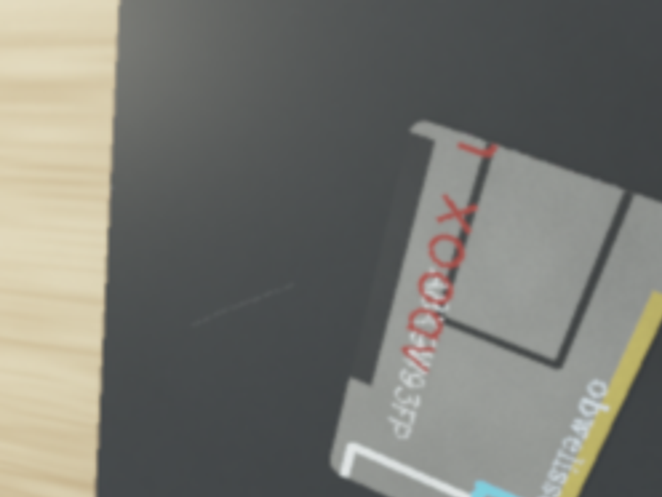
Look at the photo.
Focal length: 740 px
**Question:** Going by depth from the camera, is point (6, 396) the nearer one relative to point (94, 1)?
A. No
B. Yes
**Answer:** A

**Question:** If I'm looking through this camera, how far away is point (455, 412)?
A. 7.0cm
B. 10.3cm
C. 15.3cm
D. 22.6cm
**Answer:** C

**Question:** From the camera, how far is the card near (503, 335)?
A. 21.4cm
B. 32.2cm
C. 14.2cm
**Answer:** C

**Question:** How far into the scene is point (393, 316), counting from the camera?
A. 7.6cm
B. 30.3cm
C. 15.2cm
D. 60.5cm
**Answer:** C

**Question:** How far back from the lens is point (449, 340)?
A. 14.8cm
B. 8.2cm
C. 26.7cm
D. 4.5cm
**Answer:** A

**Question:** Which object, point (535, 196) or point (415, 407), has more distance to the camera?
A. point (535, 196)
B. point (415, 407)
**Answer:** B

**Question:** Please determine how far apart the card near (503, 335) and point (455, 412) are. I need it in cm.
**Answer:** 2.2cm

